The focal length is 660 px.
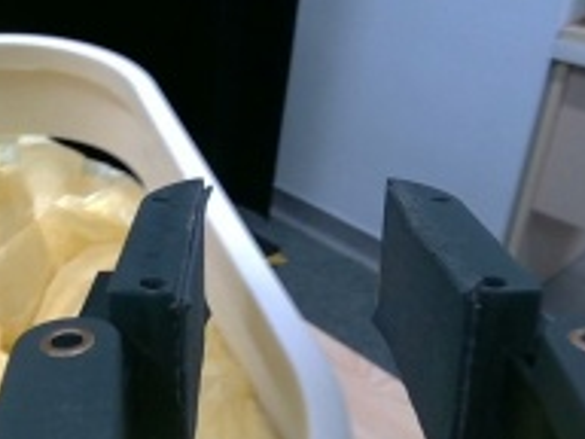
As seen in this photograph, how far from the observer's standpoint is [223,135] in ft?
5.54

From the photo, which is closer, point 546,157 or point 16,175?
point 16,175

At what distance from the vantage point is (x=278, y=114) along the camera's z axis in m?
1.64

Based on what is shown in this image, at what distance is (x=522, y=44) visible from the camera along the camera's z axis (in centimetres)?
142.9

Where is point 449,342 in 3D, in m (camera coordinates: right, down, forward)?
(0.019, 0.015, 0.083)

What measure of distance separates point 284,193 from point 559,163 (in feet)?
2.76

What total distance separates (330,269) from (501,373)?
176.7 centimetres

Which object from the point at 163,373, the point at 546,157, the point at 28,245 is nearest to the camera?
the point at 163,373

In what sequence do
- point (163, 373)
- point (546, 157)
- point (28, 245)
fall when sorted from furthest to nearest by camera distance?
point (546, 157), point (28, 245), point (163, 373)

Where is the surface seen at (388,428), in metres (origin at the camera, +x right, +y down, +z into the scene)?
(0.074, 0.164, 0.536)

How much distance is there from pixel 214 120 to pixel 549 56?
777 millimetres

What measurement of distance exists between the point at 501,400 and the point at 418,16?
159.6 cm

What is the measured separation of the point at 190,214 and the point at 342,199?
71.90 inches

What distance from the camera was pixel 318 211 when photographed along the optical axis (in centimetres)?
197.0

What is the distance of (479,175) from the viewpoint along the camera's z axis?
159.6 cm

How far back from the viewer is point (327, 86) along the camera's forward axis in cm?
183.3

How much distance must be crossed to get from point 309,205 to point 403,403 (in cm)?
144.4

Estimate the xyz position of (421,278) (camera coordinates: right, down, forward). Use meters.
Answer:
(0.017, 0.008, 0.092)

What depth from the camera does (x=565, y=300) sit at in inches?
70.56

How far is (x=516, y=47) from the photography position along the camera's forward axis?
1.44 meters

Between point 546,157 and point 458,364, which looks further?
point 546,157

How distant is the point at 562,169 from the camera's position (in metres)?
1.49
